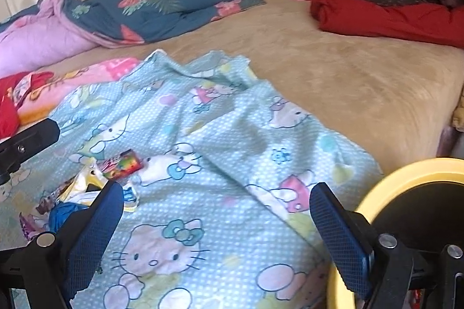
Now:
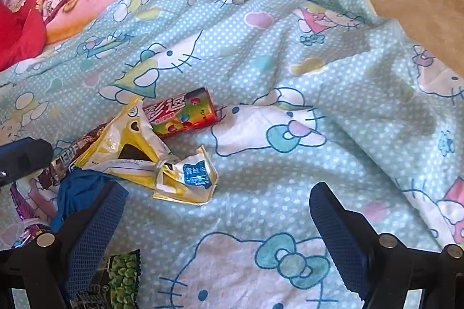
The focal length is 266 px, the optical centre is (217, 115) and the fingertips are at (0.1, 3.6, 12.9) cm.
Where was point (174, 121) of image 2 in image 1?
[115, 170]
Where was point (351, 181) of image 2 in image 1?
[217, 188]
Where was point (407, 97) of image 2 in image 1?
[254, 134]
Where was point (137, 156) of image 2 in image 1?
[96, 189]
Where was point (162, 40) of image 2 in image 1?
[106, 121]
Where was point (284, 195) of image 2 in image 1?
[176, 200]
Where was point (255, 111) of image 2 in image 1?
[159, 158]
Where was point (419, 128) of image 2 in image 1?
[258, 151]
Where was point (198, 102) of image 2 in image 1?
[128, 157]
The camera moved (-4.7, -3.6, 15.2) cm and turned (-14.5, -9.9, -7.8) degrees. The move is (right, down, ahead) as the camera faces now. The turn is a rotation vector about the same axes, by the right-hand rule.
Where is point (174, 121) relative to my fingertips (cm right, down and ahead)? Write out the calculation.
In image 1: (115, 170)
Lens distortion: too large to triangulate
Depth by eye: about 21.8 cm
Right of the camera = (x - centre x) * depth / focal length = (174 - 217) * 21.8 / 266 = -3.5 cm
Down from the camera = (y - centre y) * depth / focal length = (121 - 115) * 21.8 / 266 = 0.5 cm
From the fingertips = (right, down, depth) - fingertips = (-3.5, 0.5, 21.8) - (0.1, 3.6, 12.9) = (-3.6, -3.1, 8.9) cm
Would the fingertips close on that exact spot? no
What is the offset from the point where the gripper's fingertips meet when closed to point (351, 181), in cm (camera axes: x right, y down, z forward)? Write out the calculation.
In image 1: (217, 188)
Lens distortion: too large to triangulate
Depth by eye: about 16.4 cm
Right of the camera: about 9.3 cm
Down from the camera: about 4.6 cm
From the fingertips = (right, down, depth) - fingertips = (9.3, 4.6, 16.4) - (0.1, 3.6, 12.9) = (9.2, 1.0, 3.5) cm
Would the fingertips close on that exact spot? no
